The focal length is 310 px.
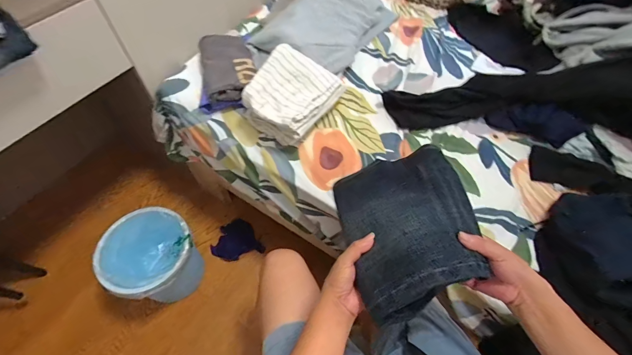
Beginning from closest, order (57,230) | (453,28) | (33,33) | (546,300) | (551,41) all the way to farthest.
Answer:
(546,300) < (33,33) < (551,41) < (453,28) < (57,230)

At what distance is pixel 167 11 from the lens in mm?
1239

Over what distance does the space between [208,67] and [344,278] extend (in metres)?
0.623

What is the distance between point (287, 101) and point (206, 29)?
904 millimetres

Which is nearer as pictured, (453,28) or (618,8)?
(618,8)

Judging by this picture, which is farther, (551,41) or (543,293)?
(551,41)

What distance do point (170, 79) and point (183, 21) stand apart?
636mm

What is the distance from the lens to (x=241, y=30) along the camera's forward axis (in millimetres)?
935

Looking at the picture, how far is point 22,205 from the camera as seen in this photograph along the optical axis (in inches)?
40.69

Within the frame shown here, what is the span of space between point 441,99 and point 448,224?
0.474 metres

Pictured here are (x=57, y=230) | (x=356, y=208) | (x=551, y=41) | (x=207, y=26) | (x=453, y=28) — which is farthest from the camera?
(x=207, y=26)

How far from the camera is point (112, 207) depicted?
118.9cm

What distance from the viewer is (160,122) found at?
90.5cm

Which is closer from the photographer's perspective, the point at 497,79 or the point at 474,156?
the point at 474,156

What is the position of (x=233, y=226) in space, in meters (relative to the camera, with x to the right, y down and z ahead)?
(-0.297, 0.174, 1.127)

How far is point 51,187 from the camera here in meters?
1.083

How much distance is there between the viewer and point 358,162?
2.316 ft

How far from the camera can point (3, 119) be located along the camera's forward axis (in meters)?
0.632

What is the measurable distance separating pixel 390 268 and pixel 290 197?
1.287 feet

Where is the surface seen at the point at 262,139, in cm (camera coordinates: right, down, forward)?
(-12.9, -9.5, 75.7)

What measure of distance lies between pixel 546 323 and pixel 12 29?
90.2cm

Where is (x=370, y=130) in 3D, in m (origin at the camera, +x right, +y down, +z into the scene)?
(0.134, -0.117, 0.759)

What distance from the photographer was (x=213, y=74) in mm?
769
